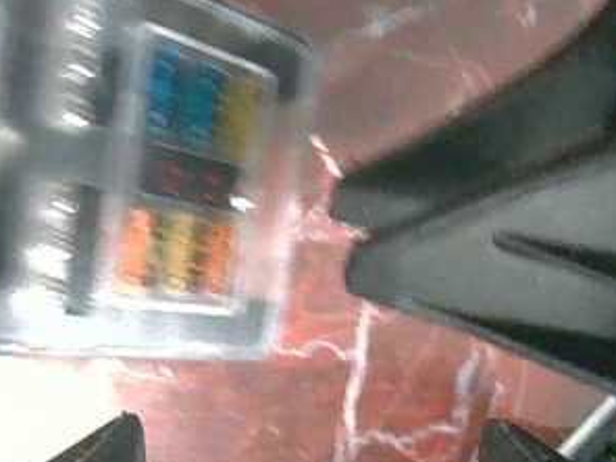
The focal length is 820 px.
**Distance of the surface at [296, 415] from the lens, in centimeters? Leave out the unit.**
27.3

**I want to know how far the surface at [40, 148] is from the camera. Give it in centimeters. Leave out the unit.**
16.4

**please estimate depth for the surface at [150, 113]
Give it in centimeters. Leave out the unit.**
18.2

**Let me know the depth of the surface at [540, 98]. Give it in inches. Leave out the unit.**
8.7

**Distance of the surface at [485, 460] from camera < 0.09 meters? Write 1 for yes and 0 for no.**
0

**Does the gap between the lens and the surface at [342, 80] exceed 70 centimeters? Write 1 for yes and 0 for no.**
0

